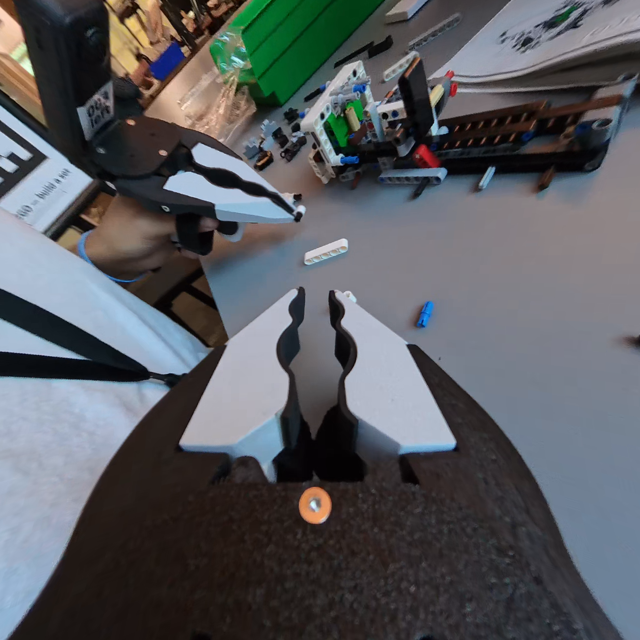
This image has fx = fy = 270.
Which is closest to the camera between the spot at pixel (451, 51) and the spot at pixel (634, 572)?

The spot at pixel (634, 572)

I need to know if the spot at pixel (547, 151) is closer than 4 in to the camera.

No

Could you estimate how far the spot at pixel (284, 41) is from the camera? A rough figure will do.

16 in

Is the spot at pixel (95, 128) at a shallower depth than the spot at pixel (364, 317)?

No

